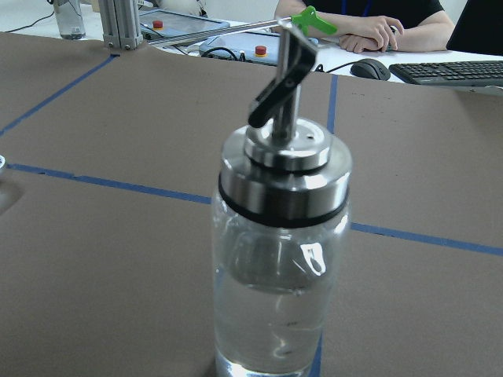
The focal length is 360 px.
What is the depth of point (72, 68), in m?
0.610
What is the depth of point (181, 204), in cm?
36.0
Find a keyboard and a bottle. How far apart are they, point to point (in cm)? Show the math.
Keyboard: pixel (457, 74), depth ≈ 95.0 cm
Bottle: pixel (71, 16), depth ≈ 101.5 cm
Offset across the image ≈ 106.0 cm
Depth offset = 101.5 - 95.0 = 6.5 cm
Total distance = sqrt(offset across the image^2 + depth offset^2) = sqrt(106.0^2 + 6.5^2) = 106.2 cm
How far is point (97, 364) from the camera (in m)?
0.234
